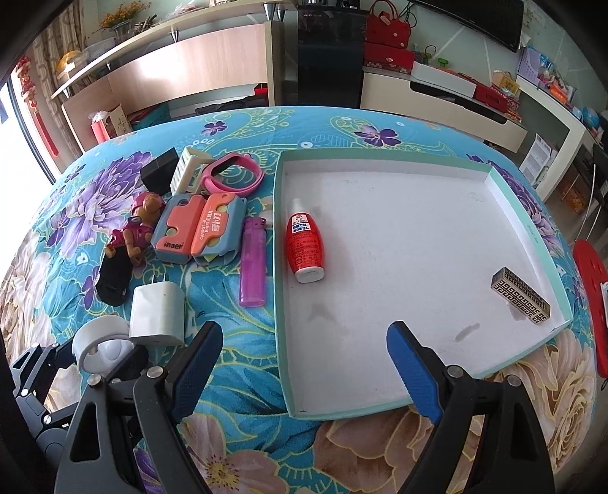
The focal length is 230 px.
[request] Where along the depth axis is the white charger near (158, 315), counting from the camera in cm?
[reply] The camera is 13.4 cm from the white charger near (158, 315).
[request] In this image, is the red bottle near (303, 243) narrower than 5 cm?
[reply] Yes.
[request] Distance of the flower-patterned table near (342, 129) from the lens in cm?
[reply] I'd estimate 29.0 cm.
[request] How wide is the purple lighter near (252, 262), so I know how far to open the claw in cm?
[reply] The purple lighter near (252, 262): about 2.0 cm.
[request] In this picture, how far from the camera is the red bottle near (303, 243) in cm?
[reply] About 16.7 cm from the camera.
